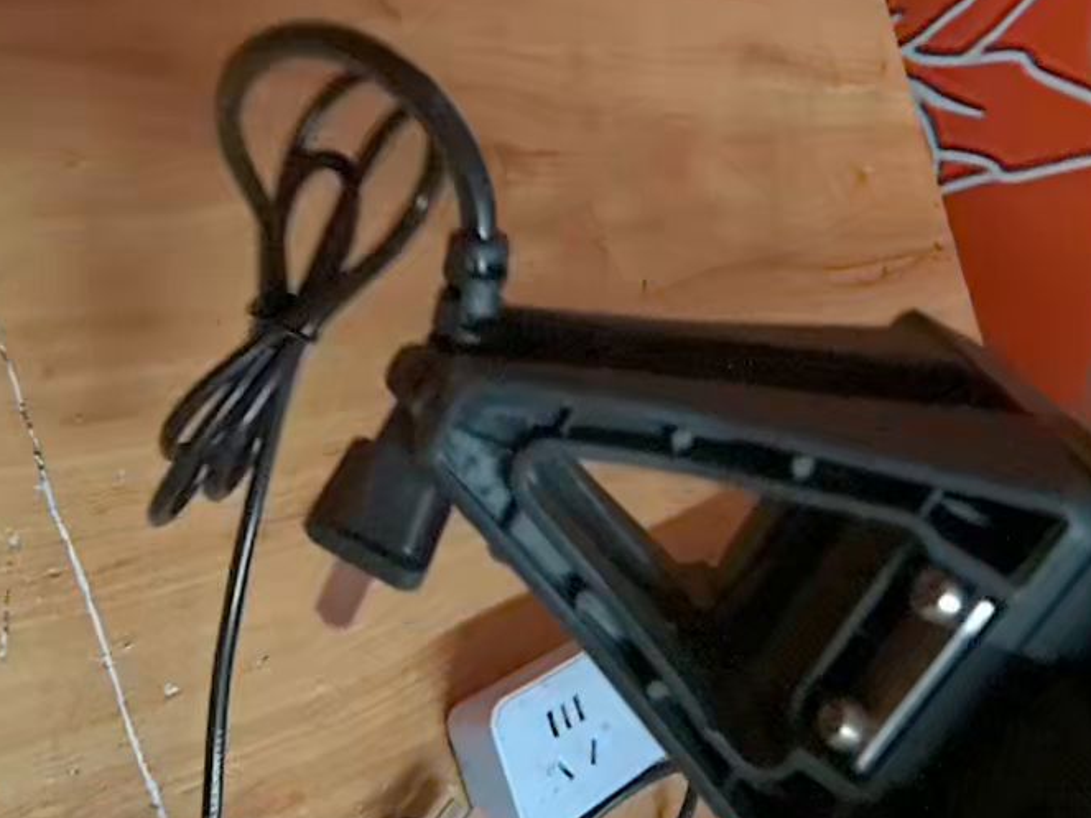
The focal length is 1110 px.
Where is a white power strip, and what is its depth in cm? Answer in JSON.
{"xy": [550, 743], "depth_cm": 35.5}
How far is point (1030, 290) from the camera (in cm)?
70.2
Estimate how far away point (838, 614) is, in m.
0.153
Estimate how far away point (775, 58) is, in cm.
58.6
